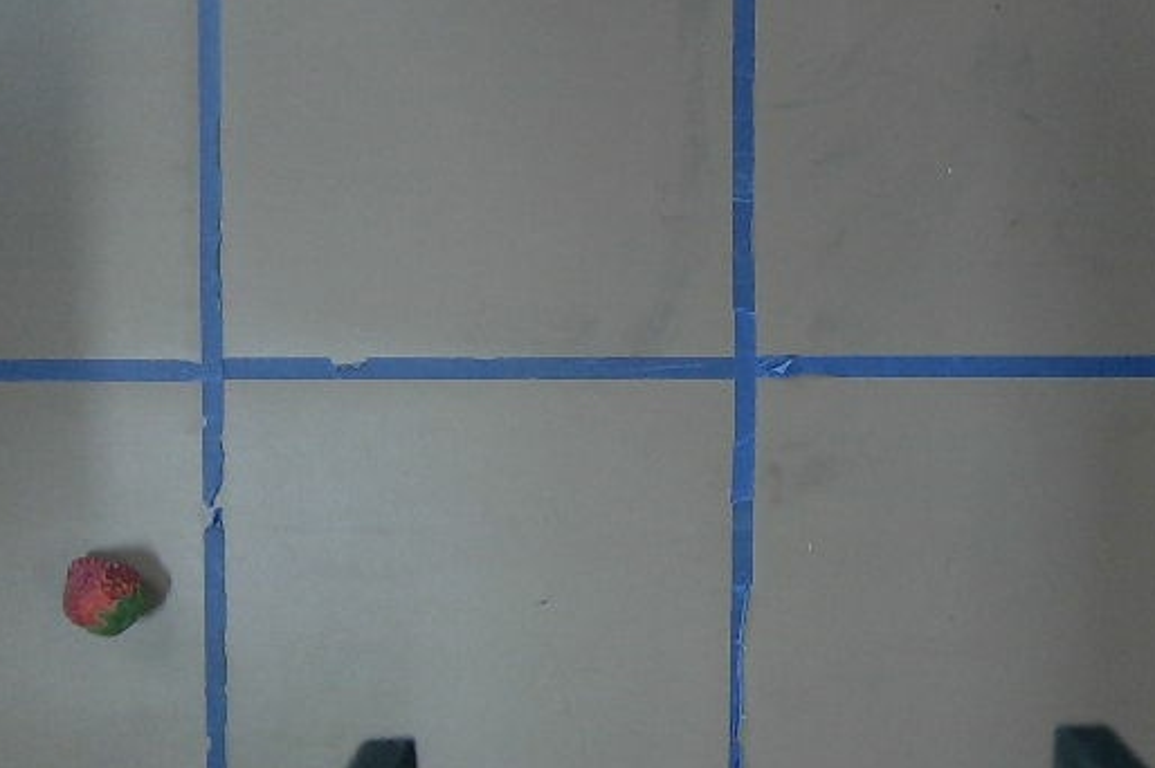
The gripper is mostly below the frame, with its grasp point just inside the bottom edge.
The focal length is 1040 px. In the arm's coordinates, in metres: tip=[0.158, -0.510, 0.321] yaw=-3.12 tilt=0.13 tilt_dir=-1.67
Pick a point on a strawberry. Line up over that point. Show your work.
Strawberry: at (104, 596)
Going straight down, the gripper lands at: (675, 521)
Error right in the picture ~ -0.250 m
Error up in the picture ~ -0.025 m
Picture right, in the arm's axes = (cos(yaw), sin(yaw)) = (cos(-3.12), sin(-3.12)) = (-1.000, -0.022)
Picture up, in the arm's axes = (-sin(yaw), cos(yaw)) = (0.022, -1.000)
Move = error right * picture right + error up * picture up = -0.250 * (-1.000, -0.022) + (-0.025) * (0.022, -1.000) = (0.249, 0.030) m
Goal = tip + move = (0.158, -0.510) + (0.249, 0.030) = (0.407, -0.480) m
Distance to move = sqrt(0.249**2 + 0.030**2) = 0.251 m
Already lined up (within 0.02 m)? 0.251 >= 0.02, so no
